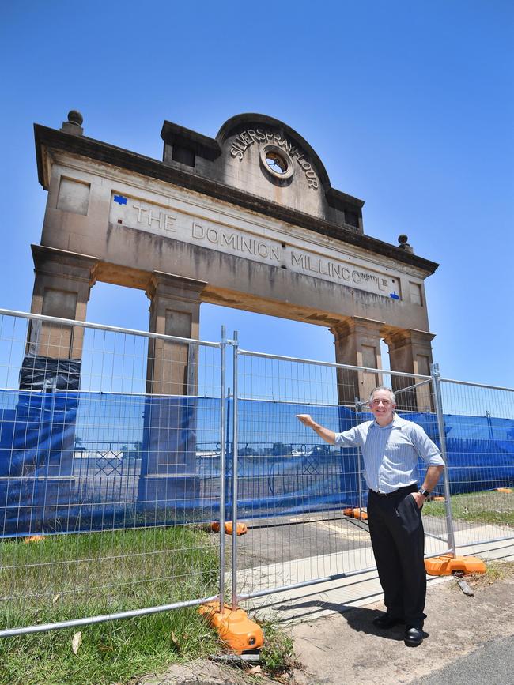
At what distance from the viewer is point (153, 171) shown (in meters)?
9.48

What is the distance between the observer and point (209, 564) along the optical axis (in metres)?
4.29

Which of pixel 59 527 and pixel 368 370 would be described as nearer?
pixel 59 527

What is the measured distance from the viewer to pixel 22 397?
5422mm

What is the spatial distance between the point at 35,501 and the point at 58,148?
7169 millimetres

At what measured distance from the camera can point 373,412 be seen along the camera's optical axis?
12.7 feet

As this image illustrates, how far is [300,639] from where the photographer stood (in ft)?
10.5

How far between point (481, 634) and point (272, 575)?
2.07 m

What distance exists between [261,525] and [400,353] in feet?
28.5

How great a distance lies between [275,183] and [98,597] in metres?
10.7

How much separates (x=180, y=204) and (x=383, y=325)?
6.55 m

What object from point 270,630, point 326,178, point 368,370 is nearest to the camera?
point 270,630

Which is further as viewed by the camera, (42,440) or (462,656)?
(42,440)

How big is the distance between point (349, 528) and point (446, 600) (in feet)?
9.96

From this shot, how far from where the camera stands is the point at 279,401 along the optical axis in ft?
15.2

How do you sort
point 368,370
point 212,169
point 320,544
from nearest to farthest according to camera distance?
point 368,370, point 320,544, point 212,169

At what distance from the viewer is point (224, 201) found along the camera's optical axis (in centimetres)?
1032

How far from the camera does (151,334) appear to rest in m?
3.86

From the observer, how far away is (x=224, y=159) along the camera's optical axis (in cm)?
1082

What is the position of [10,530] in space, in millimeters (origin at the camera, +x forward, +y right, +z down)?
(4328, -2563, 1958)

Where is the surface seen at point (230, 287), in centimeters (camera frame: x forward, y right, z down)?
(988, -63, -130)

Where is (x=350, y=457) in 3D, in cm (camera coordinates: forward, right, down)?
(640, 144, 176)

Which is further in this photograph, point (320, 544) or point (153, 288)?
point (153, 288)
